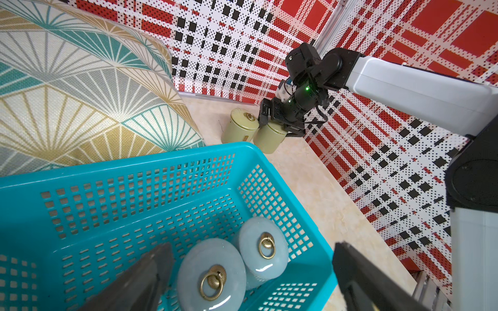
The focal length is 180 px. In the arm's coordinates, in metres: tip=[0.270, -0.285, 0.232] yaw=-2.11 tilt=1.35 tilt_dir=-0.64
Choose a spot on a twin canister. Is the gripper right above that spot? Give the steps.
Twin canister: at (263, 247)
Going straight down, the gripper lands at: (194, 305)
Error right in the picture ~ 0.076 m
Error up in the picture ~ 0.063 m
Picture right, in the arm's axes = (cos(yaw), sin(yaw)) = (cos(-2.11), sin(-2.11)) = (-0.513, -0.858)
Picture up, in the arm's axes = (-sin(yaw), cos(yaw)) = (0.858, -0.513)
Move = error right * picture right + error up * picture up = 0.076 * (-0.513, -0.858) + 0.063 * (0.858, -0.513) = (0.015, -0.098) m
Target = tip + move = (0.270, -0.285) + (0.015, -0.098) = (0.285, -0.383) m
Distance to move = sqrt(0.015**2 + (-0.098)**2) = 0.099 m
Lined up (within 0.02 m)? 0.099 >= 0.02, so no
